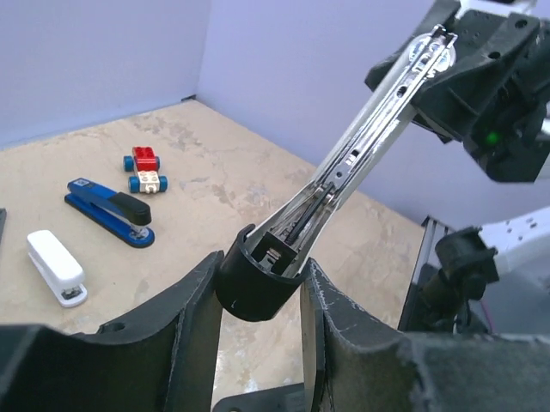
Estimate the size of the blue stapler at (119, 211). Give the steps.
Physical size ~ 14.7 cm
Opposite edges: (72, 180), (154, 235)
Apparent size = sqrt((154 - 72)**2 + (235 - 180)**2) = 99 px
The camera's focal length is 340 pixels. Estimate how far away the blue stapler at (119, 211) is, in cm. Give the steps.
Distance = focal length * physical size / apparent size = 340 * 14.7 / 99 = 50.5 cm
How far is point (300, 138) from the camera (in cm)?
88.3
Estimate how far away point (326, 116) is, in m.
0.827
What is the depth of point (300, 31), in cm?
77.8
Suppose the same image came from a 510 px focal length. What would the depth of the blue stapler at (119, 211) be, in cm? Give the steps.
Distance = focal length * physical size / apparent size = 510 * 14.7 / 99 = 75.7 cm
